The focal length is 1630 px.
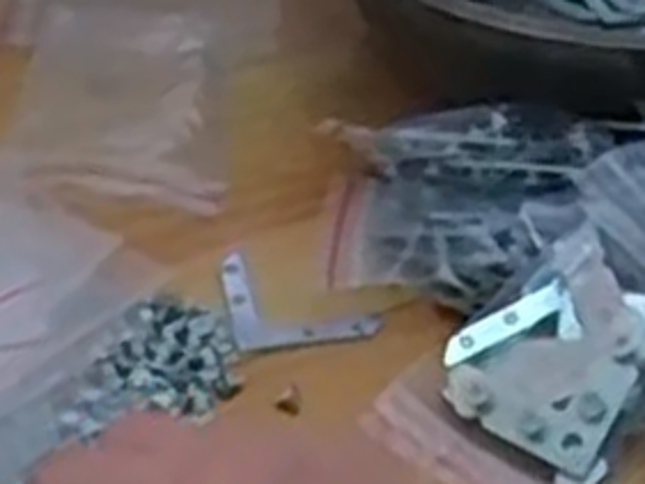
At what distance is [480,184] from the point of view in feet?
1.628

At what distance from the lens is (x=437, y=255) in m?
0.474

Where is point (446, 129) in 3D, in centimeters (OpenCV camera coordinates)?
(3.8, -3.5, 50.3)

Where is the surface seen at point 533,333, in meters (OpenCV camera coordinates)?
(0.058, 0.025, 0.446)

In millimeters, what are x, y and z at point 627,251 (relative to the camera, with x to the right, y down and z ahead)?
(86, 3, 454)

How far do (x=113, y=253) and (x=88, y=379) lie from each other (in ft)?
0.127

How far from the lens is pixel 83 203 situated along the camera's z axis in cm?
50.0

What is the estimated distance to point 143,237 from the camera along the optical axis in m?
0.494

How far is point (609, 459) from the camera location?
0.436 m

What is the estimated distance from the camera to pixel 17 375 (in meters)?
0.439

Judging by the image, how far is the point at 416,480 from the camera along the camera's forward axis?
432 millimetres

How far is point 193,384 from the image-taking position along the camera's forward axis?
0.450 m

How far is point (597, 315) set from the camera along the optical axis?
442 millimetres
